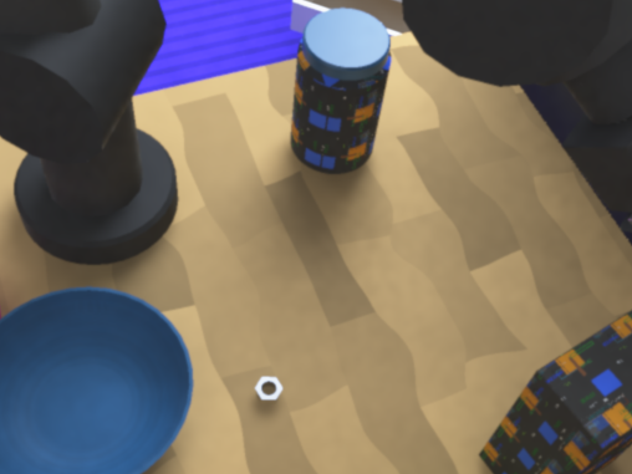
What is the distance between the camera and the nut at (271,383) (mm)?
686
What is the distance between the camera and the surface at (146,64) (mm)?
646
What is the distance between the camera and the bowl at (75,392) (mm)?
670
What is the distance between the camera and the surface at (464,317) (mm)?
743
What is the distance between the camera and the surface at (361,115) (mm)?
753
